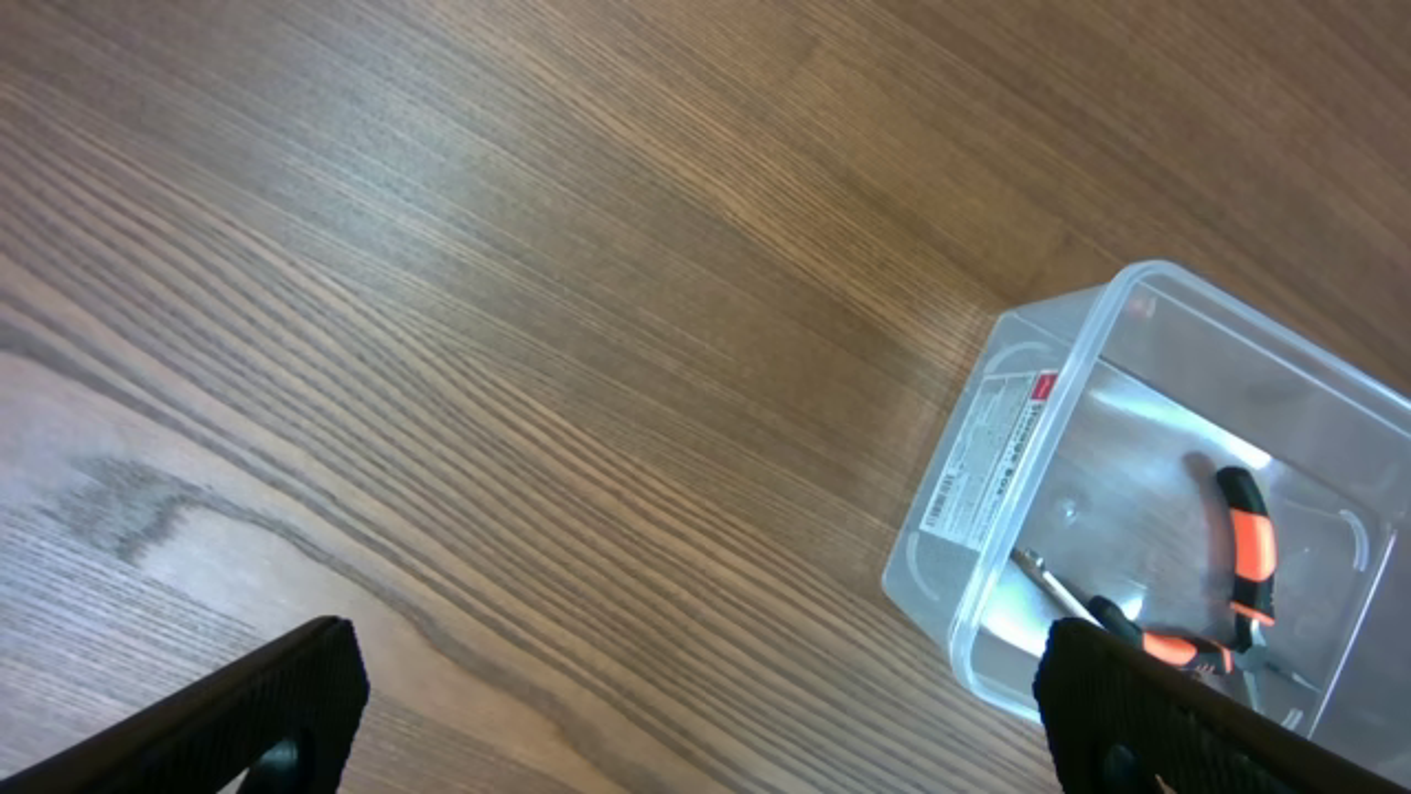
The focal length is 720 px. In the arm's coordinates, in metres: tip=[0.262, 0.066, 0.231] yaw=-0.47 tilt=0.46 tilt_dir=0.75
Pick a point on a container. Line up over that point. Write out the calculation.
Container: pixel (1138, 387)
Spot straight below the gripper: (616, 458)
Offset right in the image ≈ 0.279 m
Offset up in the image ≈ 0.036 m
Image right, in the arm's axes = (cos(yaw), sin(yaw)) = (cos(-0.47), sin(-0.47)) = (0.892, -0.453)
Image up, in the arm's axes = (-sin(yaw), cos(yaw)) = (0.453, 0.892)
Move = offset right × image right + offset up × image up = 0.279 × (0.892, -0.453) + 0.036 × (0.453, 0.892) = (0.265, -0.094) m
Target = tip + move = (0.262, 0.066) + (0.265, -0.094) = (0.527, -0.028) m
Distance to move = √(0.265² + (-0.094)²) = 0.281 m
Lined up before moving (within 0.02 m)? 0.281 ≥ 0.02, so no
